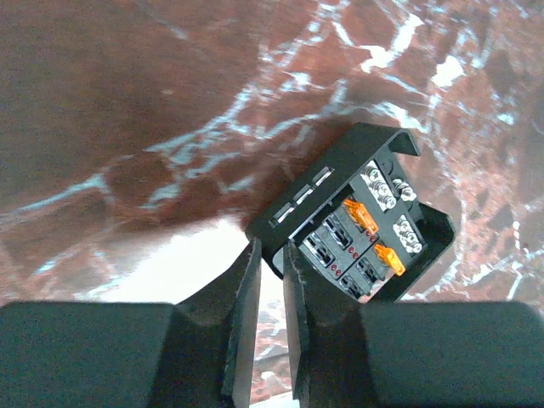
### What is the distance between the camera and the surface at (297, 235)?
15.3cm.

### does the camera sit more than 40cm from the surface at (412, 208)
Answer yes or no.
No.

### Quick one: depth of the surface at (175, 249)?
16.2cm.

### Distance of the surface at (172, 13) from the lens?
13.2cm.

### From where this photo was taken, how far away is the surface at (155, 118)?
14.1cm.

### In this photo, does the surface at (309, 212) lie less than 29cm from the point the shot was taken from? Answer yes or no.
Yes.

